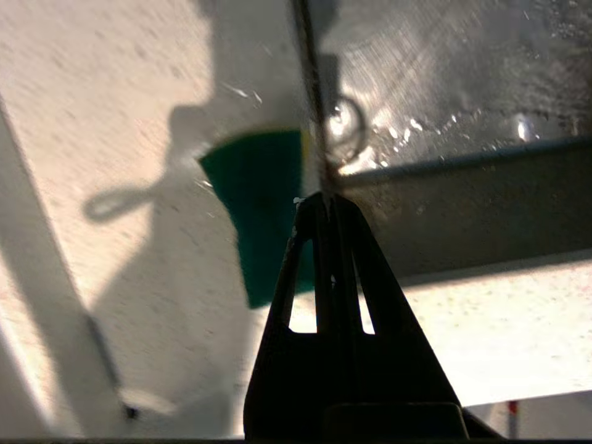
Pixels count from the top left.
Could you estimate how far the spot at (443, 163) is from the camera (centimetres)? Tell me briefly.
Maybe 42.6 cm.

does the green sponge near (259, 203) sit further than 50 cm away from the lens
no

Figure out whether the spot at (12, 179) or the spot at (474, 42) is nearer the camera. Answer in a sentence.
That's the spot at (12, 179).

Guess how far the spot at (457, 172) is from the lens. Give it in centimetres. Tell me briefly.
Somewhere near 41.1 cm.

